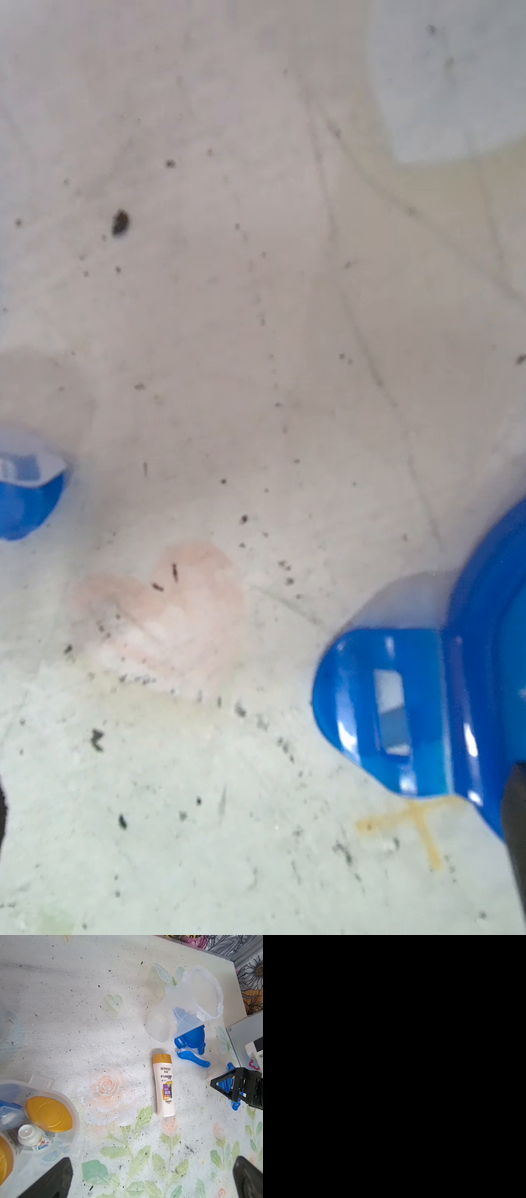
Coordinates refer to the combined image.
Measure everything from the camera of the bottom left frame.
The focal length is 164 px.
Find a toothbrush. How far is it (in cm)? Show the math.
Pixel: (3, 1112)
Opposite edges: (1, 1128), (8, 1102)
Span in pixels = sqrt((8 - 1)**2 + (1128 - 1102)**2) = 27 px
Actual span ~ 2.2 cm
Depth = focal length * actual span / span in pixels = 164 * 2.2 / 27 = 13.4 cm
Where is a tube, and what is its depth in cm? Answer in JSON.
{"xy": [33, 1136], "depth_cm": 14.9}
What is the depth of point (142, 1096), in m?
0.323
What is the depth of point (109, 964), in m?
0.332
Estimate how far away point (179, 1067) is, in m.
0.389
